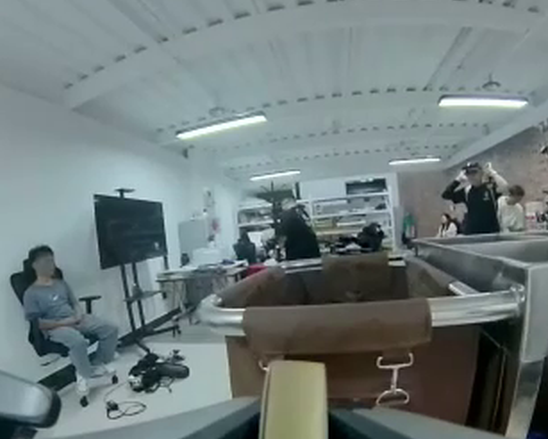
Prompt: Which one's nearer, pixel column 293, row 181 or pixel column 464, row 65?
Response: pixel column 464, row 65

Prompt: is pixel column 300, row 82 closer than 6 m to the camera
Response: yep

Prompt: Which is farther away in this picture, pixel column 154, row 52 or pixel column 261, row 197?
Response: pixel column 261, row 197

